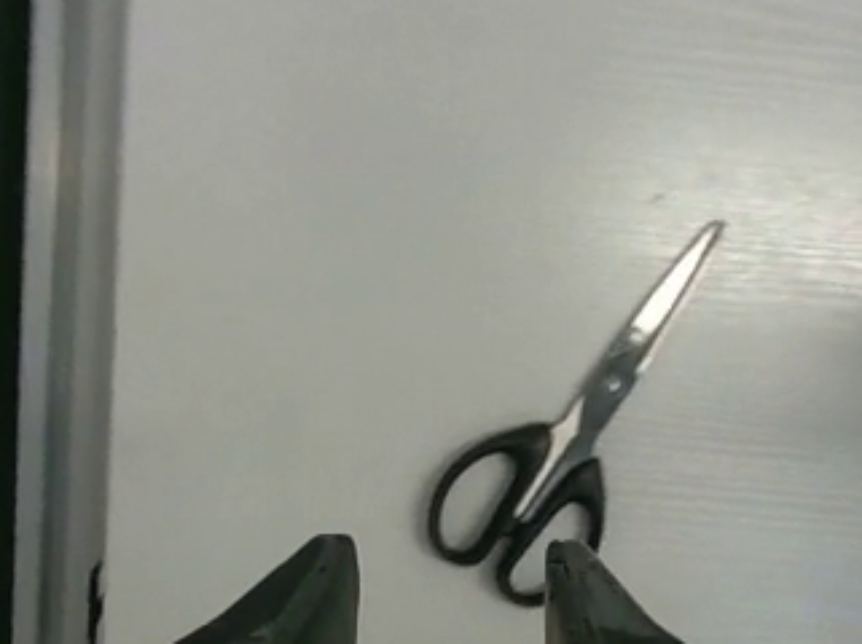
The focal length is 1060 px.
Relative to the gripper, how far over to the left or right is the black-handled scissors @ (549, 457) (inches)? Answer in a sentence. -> The horizontal offset in the image from the tool tip to the black-handled scissors @ (549, 457) is 1.3 inches right.
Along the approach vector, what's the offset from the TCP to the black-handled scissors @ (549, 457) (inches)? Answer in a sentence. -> In the pointing direction, the distance still to close between the jaws and the black-handled scissors @ (549, 457) is 5.9 inches.
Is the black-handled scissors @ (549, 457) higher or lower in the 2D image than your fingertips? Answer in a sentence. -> In the 2D image, the black-handled scissors @ (549, 457) appears higher than the fingertips.
